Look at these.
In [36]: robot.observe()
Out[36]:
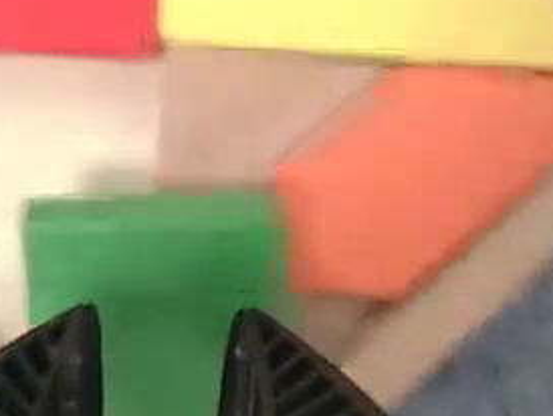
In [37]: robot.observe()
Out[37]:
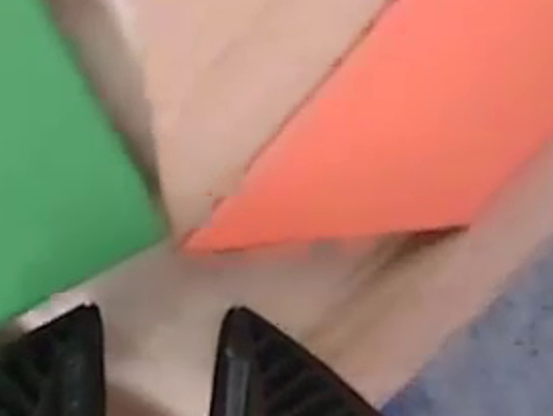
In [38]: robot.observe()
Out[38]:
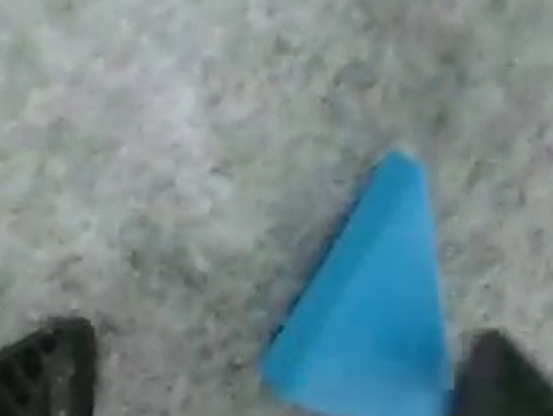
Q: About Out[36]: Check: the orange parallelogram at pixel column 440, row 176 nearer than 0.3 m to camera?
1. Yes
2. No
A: 1.
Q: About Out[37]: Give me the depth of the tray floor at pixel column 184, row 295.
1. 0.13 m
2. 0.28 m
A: 1.
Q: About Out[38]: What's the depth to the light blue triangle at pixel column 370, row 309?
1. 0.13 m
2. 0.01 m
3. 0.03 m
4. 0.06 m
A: 1.
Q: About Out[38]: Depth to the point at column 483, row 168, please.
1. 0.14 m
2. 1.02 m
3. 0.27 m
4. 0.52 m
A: 1.
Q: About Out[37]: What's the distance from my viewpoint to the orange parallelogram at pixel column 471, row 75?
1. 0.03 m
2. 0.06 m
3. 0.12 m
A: 3.
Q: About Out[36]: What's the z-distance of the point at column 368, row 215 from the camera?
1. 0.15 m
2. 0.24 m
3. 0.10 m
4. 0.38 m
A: 1.
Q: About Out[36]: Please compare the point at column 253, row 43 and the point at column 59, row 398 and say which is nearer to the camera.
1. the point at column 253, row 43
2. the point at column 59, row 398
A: 2.
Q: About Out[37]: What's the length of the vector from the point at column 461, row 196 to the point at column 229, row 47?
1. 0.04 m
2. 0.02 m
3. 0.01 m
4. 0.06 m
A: 1.
